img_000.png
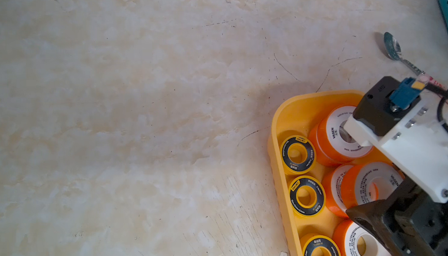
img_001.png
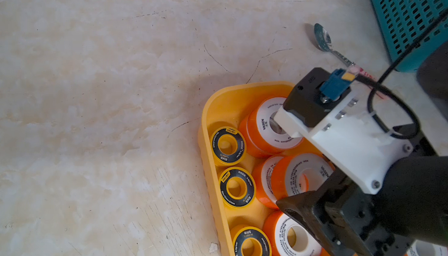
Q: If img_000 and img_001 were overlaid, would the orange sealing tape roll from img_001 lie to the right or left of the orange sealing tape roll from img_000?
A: Left
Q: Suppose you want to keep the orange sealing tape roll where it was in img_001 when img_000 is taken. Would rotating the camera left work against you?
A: Yes
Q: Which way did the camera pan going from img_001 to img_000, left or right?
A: Left
